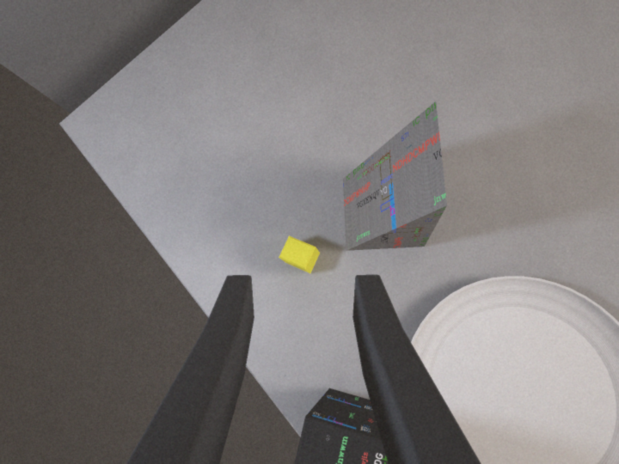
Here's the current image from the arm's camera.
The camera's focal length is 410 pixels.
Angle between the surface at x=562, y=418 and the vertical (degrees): 90
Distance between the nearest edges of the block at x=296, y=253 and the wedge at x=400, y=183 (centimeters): 2.8
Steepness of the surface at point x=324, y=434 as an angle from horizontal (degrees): 0
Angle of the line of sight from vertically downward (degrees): 16
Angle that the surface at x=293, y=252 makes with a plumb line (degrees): 90
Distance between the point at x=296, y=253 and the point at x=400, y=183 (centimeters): 12.6
